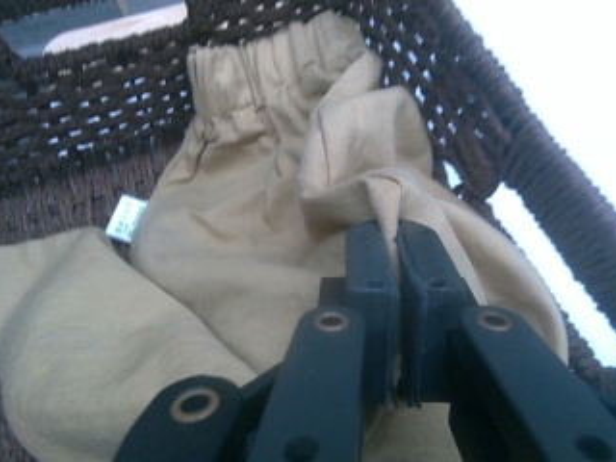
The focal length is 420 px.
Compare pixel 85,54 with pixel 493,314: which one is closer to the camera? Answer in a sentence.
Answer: Pixel 493,314 is closer to the camera.
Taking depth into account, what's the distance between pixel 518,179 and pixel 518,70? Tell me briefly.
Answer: Around 20.3 centimeters.
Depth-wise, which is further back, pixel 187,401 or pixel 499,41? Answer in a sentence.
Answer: Pixel 499,41, it's more distant.
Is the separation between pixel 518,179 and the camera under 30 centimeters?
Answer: Yes
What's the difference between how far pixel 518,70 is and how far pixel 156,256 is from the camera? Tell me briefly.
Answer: by 10.5 centimeters
